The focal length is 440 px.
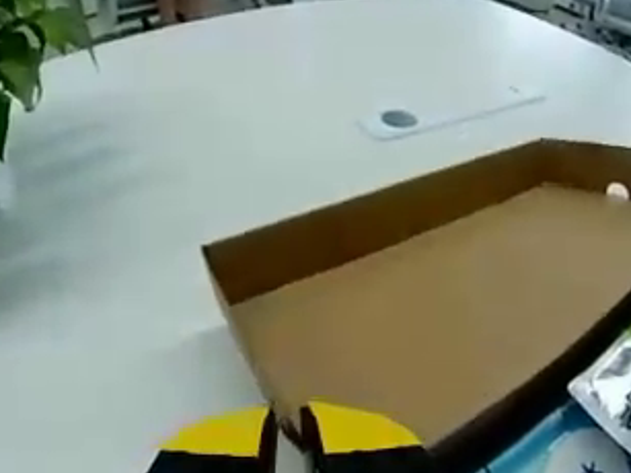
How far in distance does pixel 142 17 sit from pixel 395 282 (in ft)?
9.703

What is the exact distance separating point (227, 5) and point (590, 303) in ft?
9.948

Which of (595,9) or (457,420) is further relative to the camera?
(595,9)

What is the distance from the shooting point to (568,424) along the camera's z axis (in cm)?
17.5

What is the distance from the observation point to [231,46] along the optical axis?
68.0 centimetres

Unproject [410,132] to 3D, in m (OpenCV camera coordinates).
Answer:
(0.102, -0.110, 0.450)

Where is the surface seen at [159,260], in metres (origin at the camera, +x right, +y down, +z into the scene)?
(-0.120, 0.019, 0.319)

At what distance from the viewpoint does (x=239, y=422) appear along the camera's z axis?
96 millimetres

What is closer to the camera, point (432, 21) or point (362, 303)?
point (362, 303)

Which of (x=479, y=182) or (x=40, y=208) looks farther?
(x=40, y=208)

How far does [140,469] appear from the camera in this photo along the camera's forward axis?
0.202m

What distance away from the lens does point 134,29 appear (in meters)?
2.553

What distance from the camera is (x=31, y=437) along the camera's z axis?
207 millimetres

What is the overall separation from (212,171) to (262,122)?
0.102m

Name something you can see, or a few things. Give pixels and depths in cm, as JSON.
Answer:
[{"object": "white counter", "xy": [155, 157], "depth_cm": 42.7}]

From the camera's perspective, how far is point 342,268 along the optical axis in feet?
0.896

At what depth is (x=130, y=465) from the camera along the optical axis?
203 mm

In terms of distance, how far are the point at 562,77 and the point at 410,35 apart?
28.1cm
